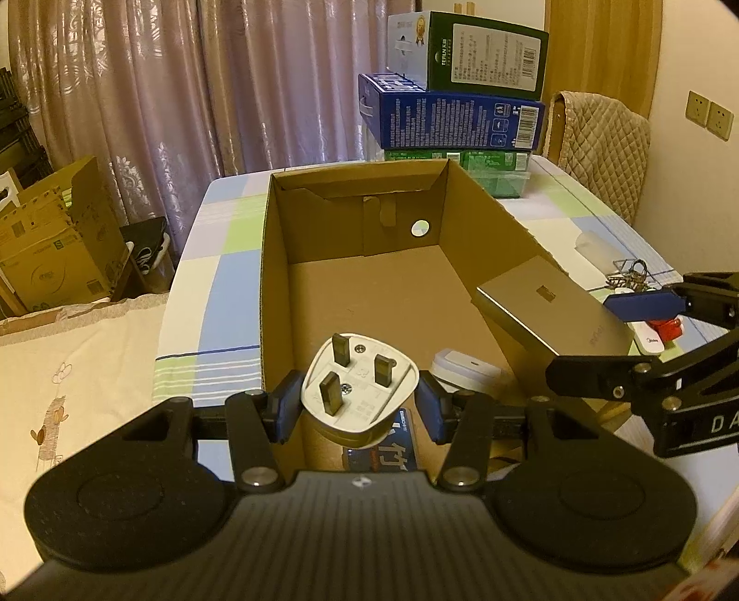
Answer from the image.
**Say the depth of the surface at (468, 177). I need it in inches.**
13.6 inches.

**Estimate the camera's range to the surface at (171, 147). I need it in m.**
1.270 metres.

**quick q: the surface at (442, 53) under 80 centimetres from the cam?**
Yep.

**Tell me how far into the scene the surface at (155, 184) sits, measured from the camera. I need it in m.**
1.372 metres.

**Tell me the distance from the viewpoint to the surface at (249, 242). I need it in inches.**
19.0 inches.

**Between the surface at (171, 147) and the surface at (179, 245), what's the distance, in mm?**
510 millimetres.

